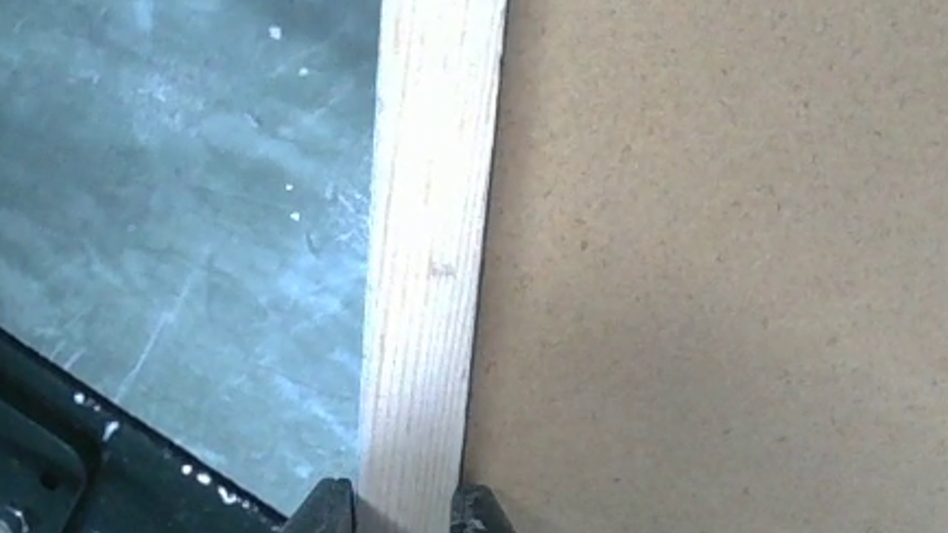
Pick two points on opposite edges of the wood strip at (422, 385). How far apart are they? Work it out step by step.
Real span ≈ 1.5 cm
Edges: (364, 380), (466, 390)
Apparent span = sqrt((466 - 364)^2 + (390 - 380)^2) = 102 px
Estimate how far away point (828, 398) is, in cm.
14.7
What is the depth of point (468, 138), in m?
0.124
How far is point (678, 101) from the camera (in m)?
0.128
